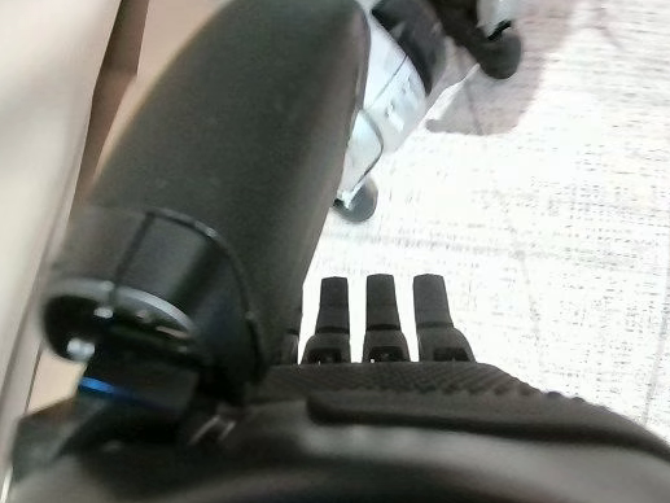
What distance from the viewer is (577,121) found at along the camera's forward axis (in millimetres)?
562

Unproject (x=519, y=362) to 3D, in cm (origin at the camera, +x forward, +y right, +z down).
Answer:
(54.6, 25.3, 15.4)

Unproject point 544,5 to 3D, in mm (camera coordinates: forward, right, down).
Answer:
(576, 294, -344)

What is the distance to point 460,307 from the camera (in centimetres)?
55.4

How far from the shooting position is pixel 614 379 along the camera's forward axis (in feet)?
1.770

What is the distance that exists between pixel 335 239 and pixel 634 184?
16.29 inches

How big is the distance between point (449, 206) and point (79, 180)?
0.444 m

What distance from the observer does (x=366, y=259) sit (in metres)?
0.562

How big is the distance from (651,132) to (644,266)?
0.600 ft

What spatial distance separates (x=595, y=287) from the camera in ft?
1.794

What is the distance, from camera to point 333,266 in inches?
22.18

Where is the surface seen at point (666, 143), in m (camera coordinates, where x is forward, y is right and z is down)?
(0.555, 0.451, -0.147)

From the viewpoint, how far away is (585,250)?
550mm

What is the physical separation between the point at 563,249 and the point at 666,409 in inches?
10.03

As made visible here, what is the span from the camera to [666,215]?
548 mm

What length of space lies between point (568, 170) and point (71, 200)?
593 mm

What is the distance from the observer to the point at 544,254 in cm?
55.3

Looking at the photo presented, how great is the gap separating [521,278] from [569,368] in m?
0.139
